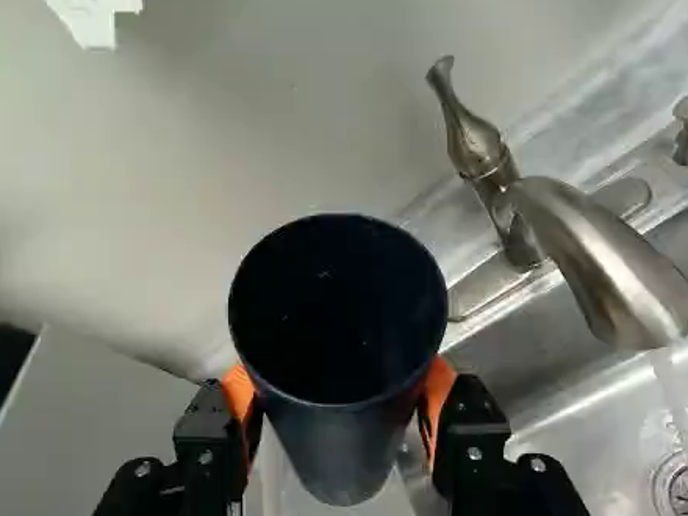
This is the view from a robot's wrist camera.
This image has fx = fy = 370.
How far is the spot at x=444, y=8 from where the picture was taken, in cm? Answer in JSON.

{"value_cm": 39.0}

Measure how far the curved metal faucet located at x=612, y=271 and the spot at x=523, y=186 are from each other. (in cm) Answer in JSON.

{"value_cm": 8.6}

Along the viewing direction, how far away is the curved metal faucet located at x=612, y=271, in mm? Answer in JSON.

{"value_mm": 199}

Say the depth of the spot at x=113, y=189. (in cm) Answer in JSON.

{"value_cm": 42.1}

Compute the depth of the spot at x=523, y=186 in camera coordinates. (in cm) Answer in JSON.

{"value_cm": 26.3}

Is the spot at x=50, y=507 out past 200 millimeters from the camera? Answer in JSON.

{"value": true}

